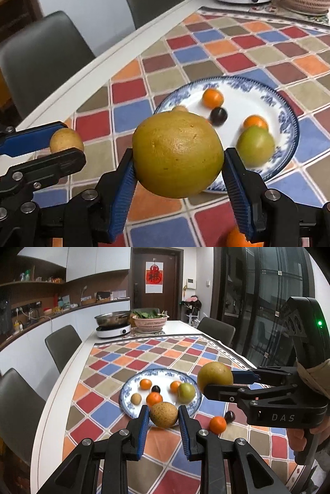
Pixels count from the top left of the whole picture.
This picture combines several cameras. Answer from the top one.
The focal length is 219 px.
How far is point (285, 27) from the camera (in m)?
0.566
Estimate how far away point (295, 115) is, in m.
0.293
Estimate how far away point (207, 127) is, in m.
0.106
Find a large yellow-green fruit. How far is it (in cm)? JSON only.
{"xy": [177, 154], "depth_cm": 9.5}
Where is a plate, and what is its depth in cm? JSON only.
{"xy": [287, 113], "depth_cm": 30.2}
